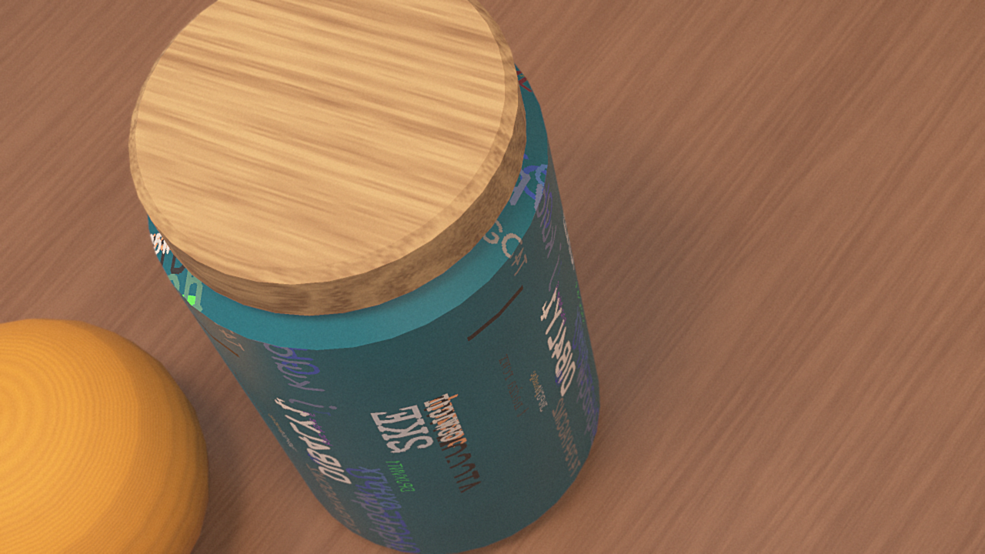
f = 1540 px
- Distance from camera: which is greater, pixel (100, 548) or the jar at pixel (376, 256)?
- Pixel (100, 548)
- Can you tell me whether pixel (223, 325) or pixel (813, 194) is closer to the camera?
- Pixel (223, 325)
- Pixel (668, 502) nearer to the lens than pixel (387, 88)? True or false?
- False
